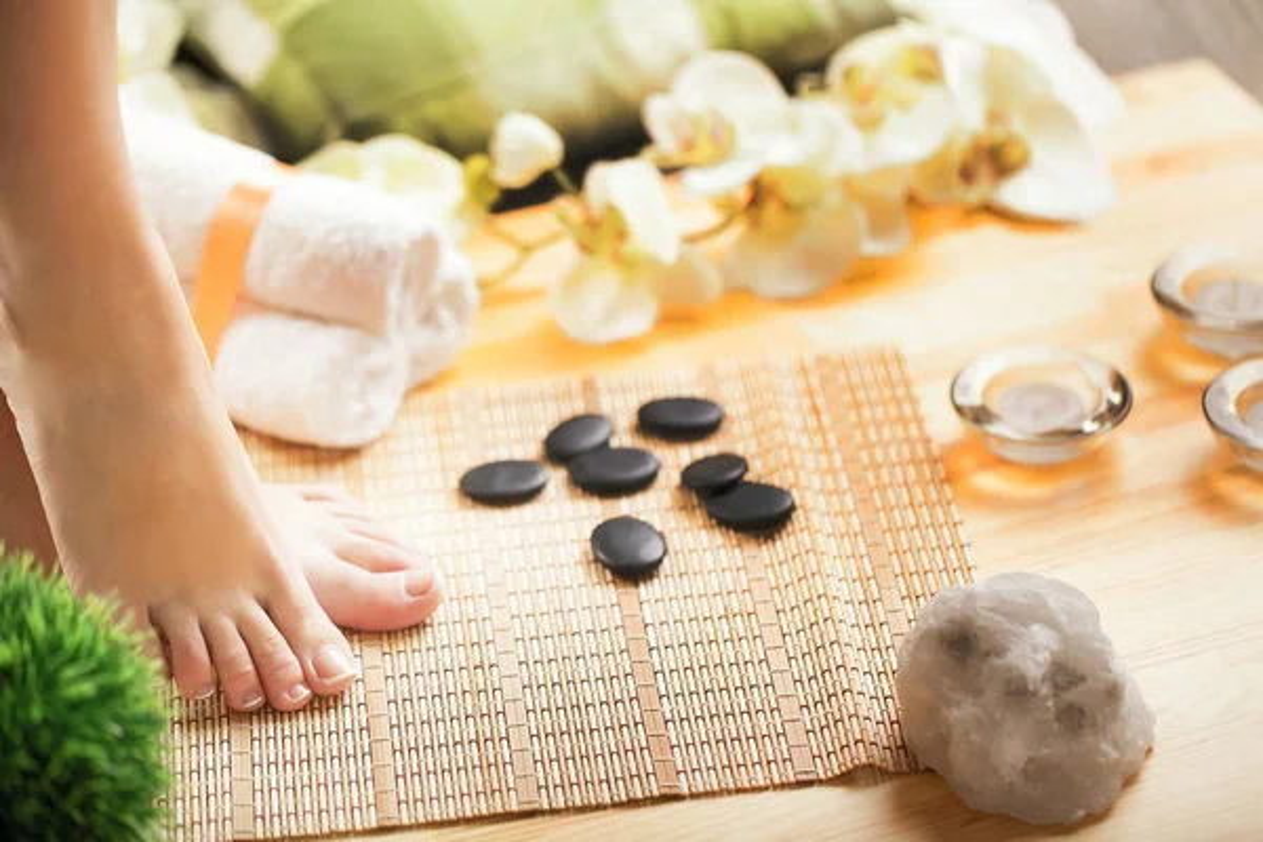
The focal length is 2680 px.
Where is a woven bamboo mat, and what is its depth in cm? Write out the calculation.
Pixel: (594, 636)
Endpoints: (177, 769), (948, 491)
Size in the image = √((948 − 177)² + (769 − 491)²) = 820 px
Real size ≈ 35.9 cm
Depth = focal length × real size ÷ size in the image = 2680 × 35.9 ÷ 820 = 117.3 cm
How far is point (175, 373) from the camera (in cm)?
113.2
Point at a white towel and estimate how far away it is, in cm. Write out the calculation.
Pixel: (312, 289)
Endpoints: (127, 112), (413, 386)
Size in the image = √((413 − 127)² + (386 − 112)²) = 396 px
Real size ≈ 19.2 cm
Depth = focal length × real size ÷ size in the image = 2680 × 19.2 ÷ 396 = 129.9 cm
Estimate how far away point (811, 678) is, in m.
1.15
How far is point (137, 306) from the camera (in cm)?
112.2
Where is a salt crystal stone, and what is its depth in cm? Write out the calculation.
Pixel: (1021, 699)
Endpoints: (927, 603), (1116, 796)
Size in the image = √((1116 − 927)² + (796 − 603)²) = 270 px
Real size ≈ 11.0 cm
Depth = focal length × real size ÷ size in the image = 2680 × 11.0 ÷ 270 = 109.2 cm
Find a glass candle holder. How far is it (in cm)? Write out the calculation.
Pixel: (1040, 403)
Endpoints: (952, 398), (1131, 405)
Size in the image = √((1131 − 952)² + (405 − 398)²) = 179 px
Real size ≈ 8.5 cm
Depth = focal length × real size ÷ size in the image = 2680 × 8.5 ÷ 179 = 127.3 cm
